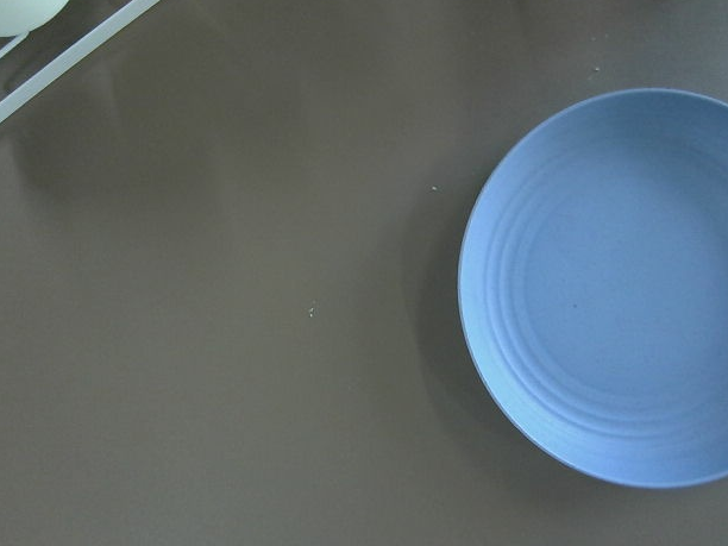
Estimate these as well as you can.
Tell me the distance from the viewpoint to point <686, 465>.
Approx. 32.7 cm
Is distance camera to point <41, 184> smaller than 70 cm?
Yes
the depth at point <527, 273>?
Approx. 34.2 cm
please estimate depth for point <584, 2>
Approx. 35.0 cm
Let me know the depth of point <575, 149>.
Approx. 33.9 cm
